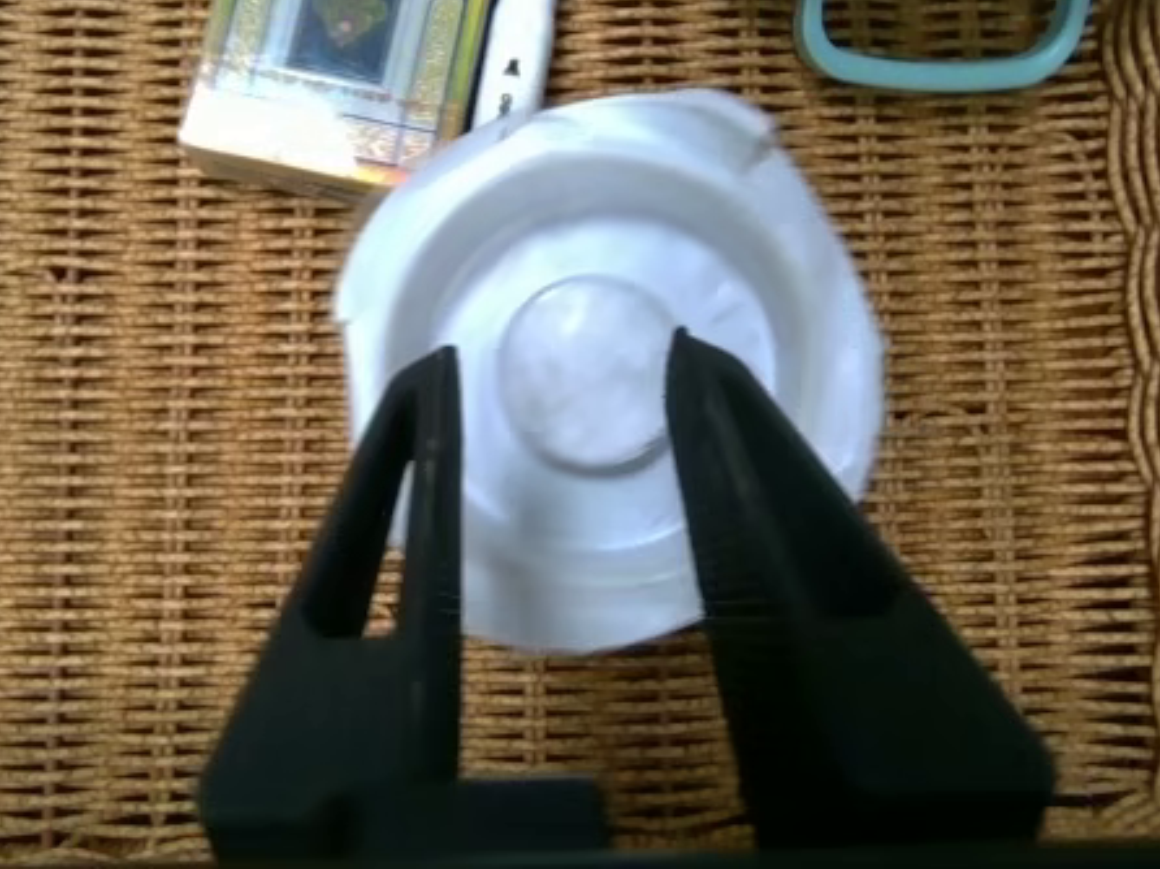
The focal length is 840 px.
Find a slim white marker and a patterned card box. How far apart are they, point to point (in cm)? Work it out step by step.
Slim white marker: pixel (524, 9), depth ≈ 19.7 cm
Patterned card box: pixel (349, 50), depth ≈ 19.3 cm
Difference across the image ≈ 4.2 cm
Depth difference = 19.7 - 19.3 = 0.4 cm
Straight-line distance = √(difference across the image² + depth difference²) = √(4.2² + 0.4²) = 4.2 cm
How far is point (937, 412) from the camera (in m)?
0.210
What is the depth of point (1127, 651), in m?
0.205
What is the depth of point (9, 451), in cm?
20.2
